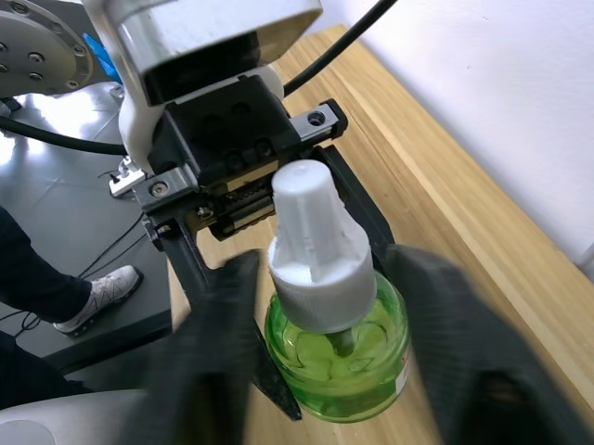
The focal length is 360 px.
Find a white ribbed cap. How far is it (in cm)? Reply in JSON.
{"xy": [320, 264], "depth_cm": 8.2}
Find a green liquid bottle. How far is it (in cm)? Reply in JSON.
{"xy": [337, 334], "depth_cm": 9.4}
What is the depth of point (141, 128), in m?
0.122
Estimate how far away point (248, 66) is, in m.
0.103
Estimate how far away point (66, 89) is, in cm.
21.7
